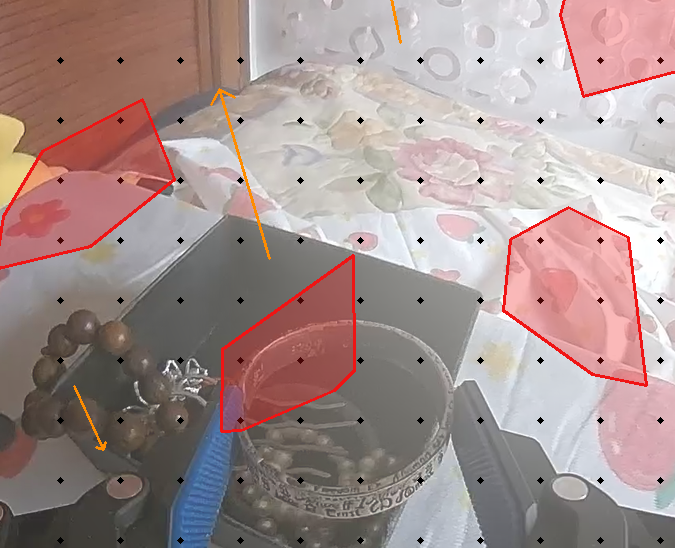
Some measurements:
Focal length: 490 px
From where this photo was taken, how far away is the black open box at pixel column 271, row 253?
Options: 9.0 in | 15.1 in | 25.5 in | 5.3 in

9.0 in

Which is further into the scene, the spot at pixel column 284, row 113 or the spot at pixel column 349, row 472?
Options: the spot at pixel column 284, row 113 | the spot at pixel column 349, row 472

the spot at pixel column 284, row 113

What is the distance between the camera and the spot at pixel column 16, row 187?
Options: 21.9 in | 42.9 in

21.9 in

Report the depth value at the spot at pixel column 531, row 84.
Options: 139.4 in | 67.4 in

67.4 in

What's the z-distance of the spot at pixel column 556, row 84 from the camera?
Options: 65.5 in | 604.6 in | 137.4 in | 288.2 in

65.5 in

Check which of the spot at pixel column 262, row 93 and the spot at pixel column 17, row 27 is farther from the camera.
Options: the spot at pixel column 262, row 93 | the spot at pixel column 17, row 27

the spot at pixel column 262, row 93

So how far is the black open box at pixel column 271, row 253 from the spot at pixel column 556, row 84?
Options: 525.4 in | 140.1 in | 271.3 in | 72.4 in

72.4 in

